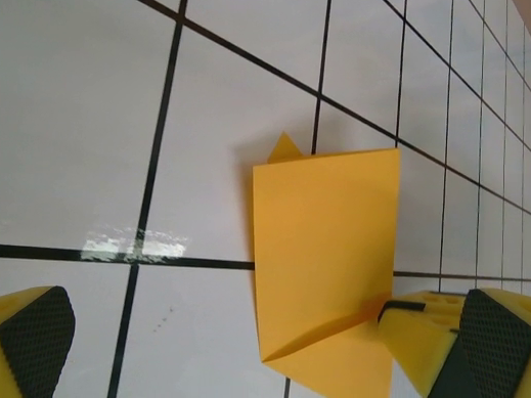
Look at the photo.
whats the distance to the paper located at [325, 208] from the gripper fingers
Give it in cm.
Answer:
It measures 11.7 cm.
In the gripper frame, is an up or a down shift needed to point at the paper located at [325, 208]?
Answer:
Move down.
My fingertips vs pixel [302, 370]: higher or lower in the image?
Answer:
The fingertips are higher in the image.
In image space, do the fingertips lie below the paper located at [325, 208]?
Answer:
Yes.
